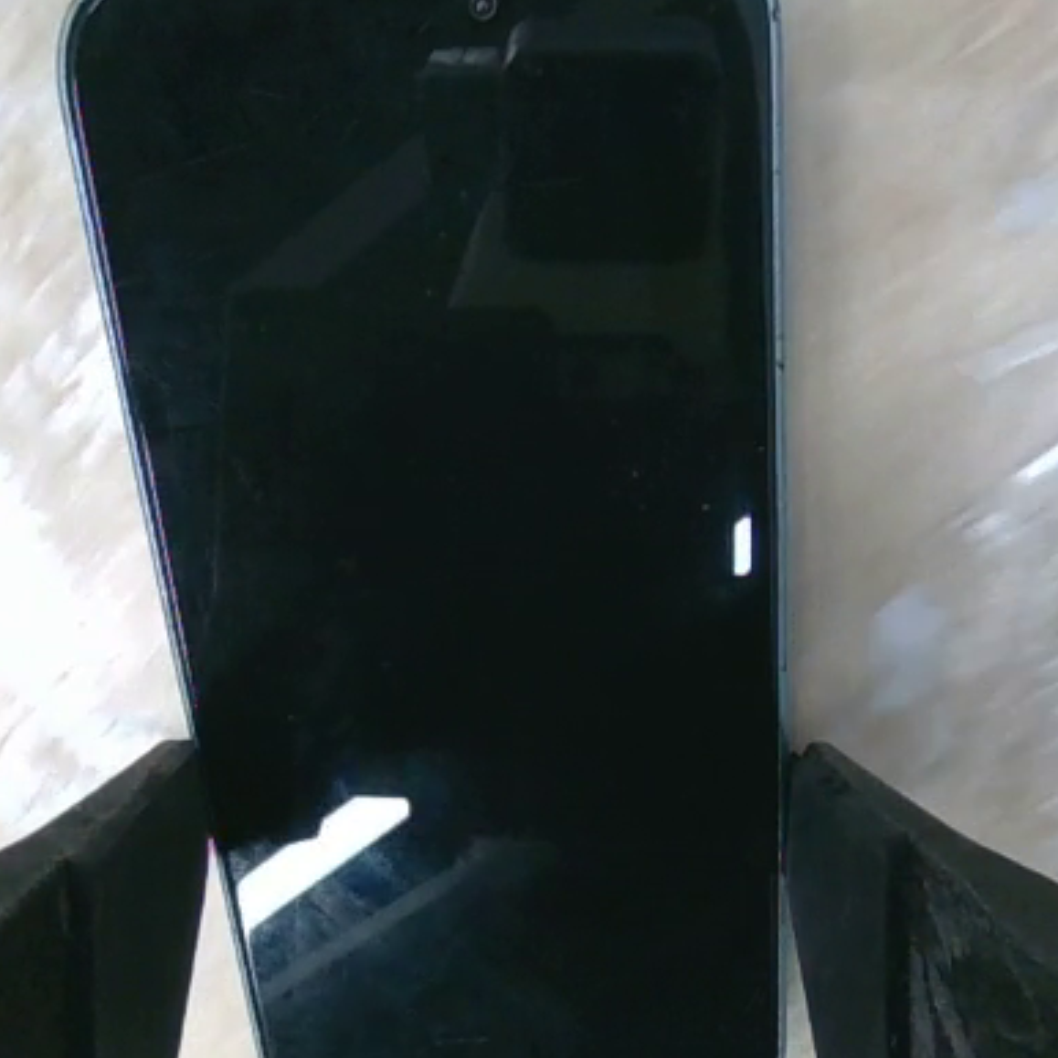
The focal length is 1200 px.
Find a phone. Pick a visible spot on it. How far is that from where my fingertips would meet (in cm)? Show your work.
Where the fingertips would meet: pixel (499, 769), depth ≈ 15.0 cm
Phone: pixel (428, 163), depth ≈ 11.8 cm
Ahead = object depth - fingertip depth = 11.8 - 15.0 = -3.2 cm
Right of the fingertips ≈ -0.7 cm
Down from the fingertips ≈ -6.3 cm
Straight-line distance = sqrt(ahead^2 + right^2 + down^2) = sqrt((-3.2)^2 + (-0.7)^2 + (-6.3)^2) = 7.1 cm
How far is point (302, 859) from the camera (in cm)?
15.0
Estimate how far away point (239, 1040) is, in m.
0.185
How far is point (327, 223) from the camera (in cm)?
12.1
